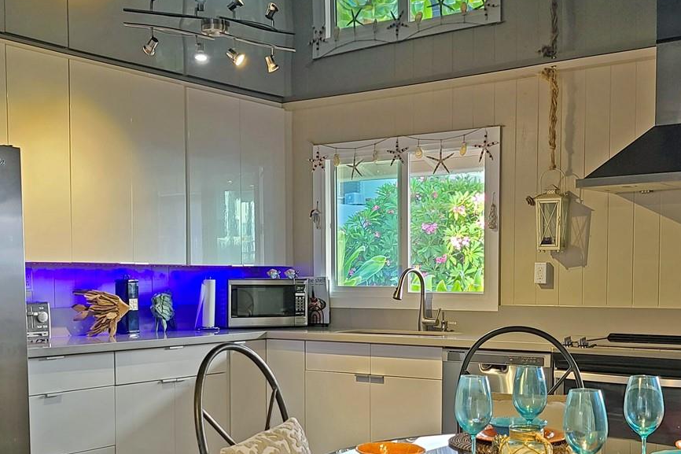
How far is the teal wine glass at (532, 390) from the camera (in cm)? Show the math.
Edge pixels: (530, 364), (530, 423)
Physical size ≈ 16.4 cm
Size in pixels = 423 - 364 = 59 px
Focal length ≈ 910 px
Depth = focal length * physical size / size in pixels = 910 * 16.4 / 59 = 252.9 cm
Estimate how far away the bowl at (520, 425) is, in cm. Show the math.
Edge pixels: (487, 431), (546, 424)
Physical size ≈ 16.9 cm
Size in pixels = sqrt((546 - 487)^2 + (431 - 424)^2) = 59 px
Depth = focal length * physical size / size in pixels = 910 * 16.9 / 59 = 260.7 cm
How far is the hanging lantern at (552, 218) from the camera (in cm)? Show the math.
Edge pixels: (552, 190), (552, 253)
Physical size ≈ 33.9 cm
Size in pixels = 253 - 190 = 63 px
Depth = focal length * physical size / size in pixels = 910 * 33.9 / 63 = 489.7 cm
